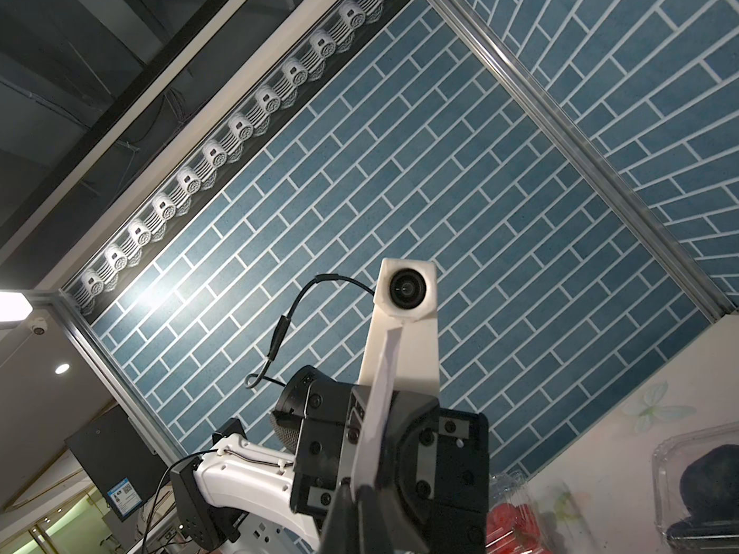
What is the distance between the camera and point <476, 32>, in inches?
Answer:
29.1
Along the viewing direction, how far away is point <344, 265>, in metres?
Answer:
0.744
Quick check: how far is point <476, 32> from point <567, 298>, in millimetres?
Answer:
522
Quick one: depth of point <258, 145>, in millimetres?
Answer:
756
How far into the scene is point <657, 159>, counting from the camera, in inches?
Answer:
24.8
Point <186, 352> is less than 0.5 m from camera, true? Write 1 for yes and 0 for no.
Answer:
0
